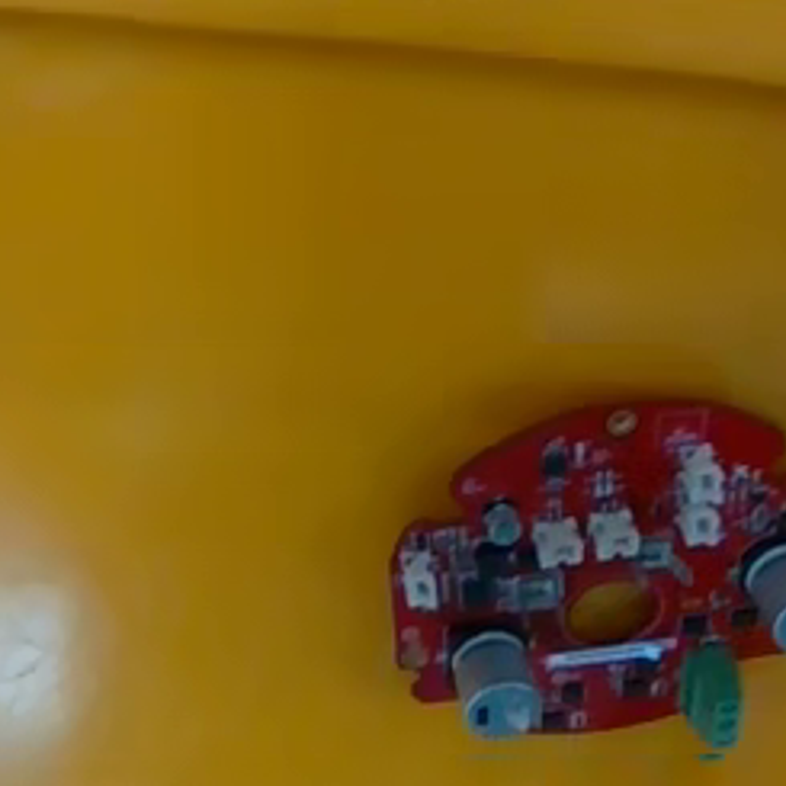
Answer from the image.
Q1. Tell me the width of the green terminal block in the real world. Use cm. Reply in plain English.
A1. The width of the green terminal block is 1.3 cm.

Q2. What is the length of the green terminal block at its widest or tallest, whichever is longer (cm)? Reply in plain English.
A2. Lengthwise, the green terminal block comes in at around 2.4 cm.

